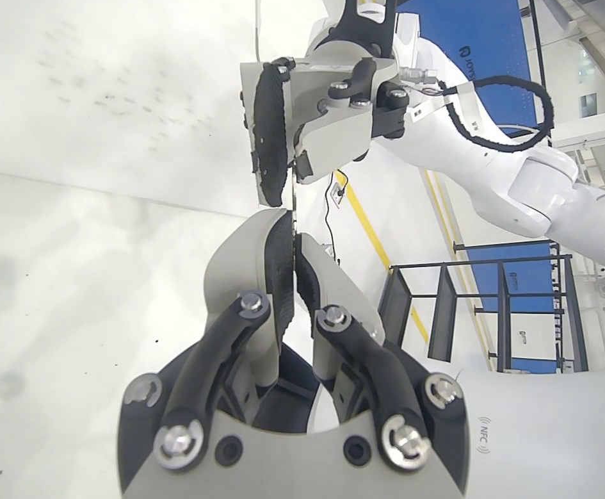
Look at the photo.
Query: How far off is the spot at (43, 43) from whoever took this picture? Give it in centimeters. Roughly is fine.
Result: Around 19 centimeters.
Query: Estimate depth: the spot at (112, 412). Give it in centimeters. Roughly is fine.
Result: Looks like 22 centimeters.
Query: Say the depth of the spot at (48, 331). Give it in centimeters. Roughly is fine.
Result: Around 19 centimeters.
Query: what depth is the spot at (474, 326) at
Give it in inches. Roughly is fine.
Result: It's 187 inches away.
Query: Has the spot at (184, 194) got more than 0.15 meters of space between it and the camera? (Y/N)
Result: Y
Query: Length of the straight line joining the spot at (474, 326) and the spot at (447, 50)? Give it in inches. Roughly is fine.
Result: 156 inches or so.
